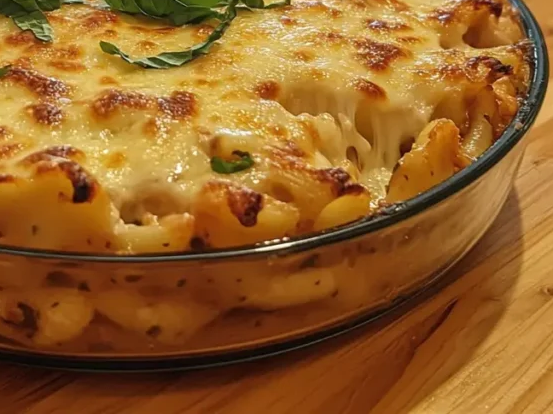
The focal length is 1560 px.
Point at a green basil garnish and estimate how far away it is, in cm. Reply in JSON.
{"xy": [175, 56], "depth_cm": 50.6}
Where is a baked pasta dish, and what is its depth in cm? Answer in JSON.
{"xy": [124, 75], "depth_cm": 49.7}
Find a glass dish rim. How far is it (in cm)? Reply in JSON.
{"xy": [223, 253], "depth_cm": 41.5}
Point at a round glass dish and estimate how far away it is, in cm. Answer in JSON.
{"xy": [131, 284], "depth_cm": 42.3}
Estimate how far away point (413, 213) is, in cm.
43.9
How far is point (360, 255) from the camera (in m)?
0.442
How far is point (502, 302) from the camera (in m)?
0.502
